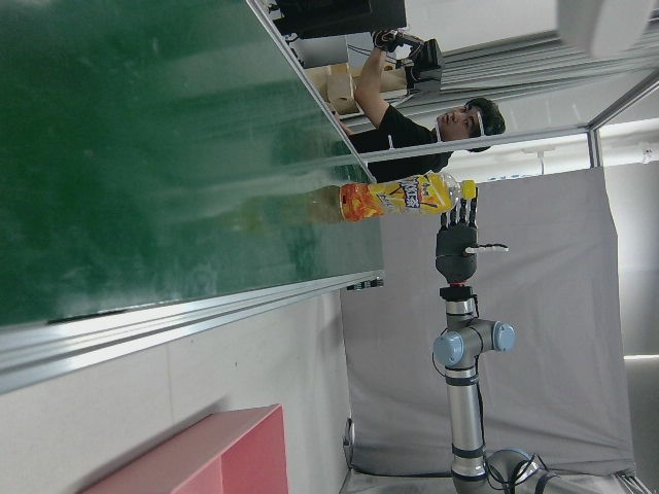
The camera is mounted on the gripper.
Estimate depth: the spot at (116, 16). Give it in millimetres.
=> 218
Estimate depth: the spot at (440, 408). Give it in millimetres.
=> 1664
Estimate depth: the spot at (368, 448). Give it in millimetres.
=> 1683
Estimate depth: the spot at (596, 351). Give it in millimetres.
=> 1563
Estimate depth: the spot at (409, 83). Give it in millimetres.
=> 2146
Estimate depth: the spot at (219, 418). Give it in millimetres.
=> 673
